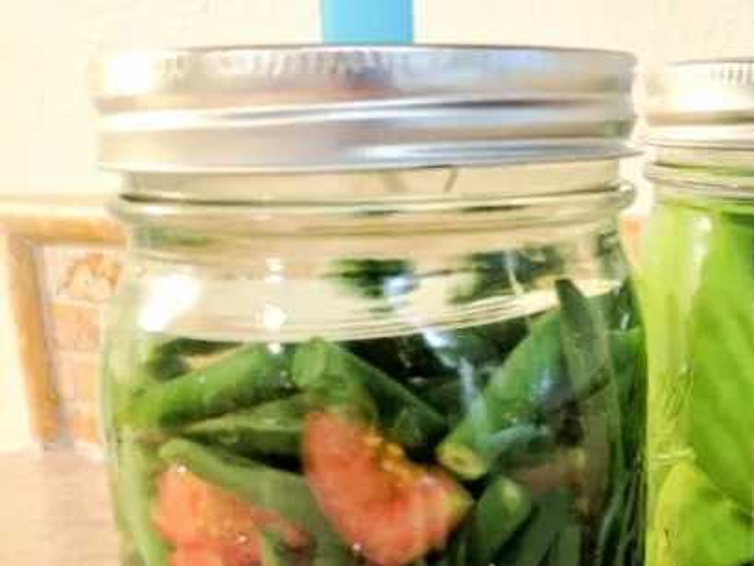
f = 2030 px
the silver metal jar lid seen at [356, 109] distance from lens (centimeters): 32.3
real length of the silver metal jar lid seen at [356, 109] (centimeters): 8.6
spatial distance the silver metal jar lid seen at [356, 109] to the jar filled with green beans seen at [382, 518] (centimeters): 6.8
